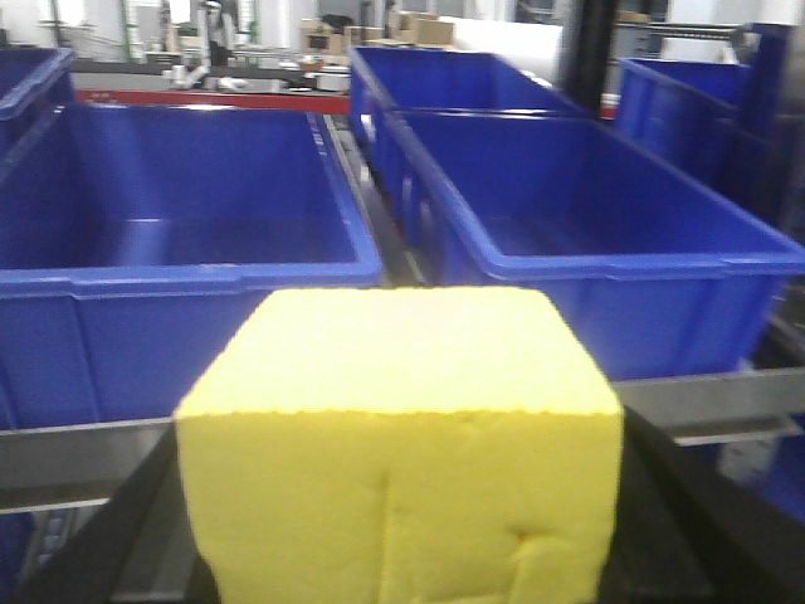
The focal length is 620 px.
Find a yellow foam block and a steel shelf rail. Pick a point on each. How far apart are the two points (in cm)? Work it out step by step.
Yellow foam block: pixel (400, 441), depth ~ 7.5 cm
Steel shelf rail: pixel (76, 459), depth ~ 57.8 cm
Gap across the image ~ 33.2 cm
Depth gap = 57.8 - 7.5 = 50.3 cm
Distance = sqrt(gap across the image**2 + depth gap**2) = sqrt(33.2**2 + 50.3**2) = 60.3 cm
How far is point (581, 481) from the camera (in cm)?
7.9
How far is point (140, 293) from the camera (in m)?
0.496
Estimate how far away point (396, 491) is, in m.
0.078
